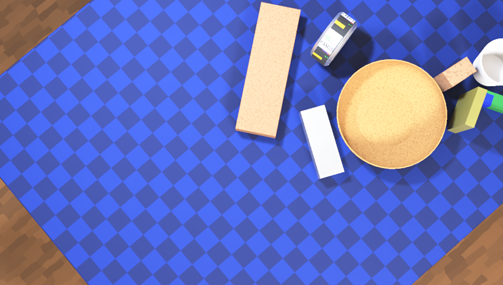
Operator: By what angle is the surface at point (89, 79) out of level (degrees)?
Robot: 0
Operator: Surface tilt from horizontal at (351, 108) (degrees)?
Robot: 28
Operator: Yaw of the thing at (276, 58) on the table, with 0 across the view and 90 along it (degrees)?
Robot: 79
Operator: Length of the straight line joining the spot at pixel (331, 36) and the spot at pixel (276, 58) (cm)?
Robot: 10
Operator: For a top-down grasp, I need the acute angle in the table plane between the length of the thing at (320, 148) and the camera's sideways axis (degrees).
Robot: 74
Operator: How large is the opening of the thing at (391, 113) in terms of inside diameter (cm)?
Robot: 17
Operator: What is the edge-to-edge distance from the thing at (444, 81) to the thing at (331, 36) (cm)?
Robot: 15
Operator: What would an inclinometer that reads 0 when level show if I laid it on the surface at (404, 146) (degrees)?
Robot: 26
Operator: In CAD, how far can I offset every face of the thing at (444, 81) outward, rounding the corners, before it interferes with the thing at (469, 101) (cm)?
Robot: 2
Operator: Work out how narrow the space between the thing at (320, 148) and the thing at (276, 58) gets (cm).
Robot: 3
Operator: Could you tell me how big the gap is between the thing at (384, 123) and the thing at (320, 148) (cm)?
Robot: 1
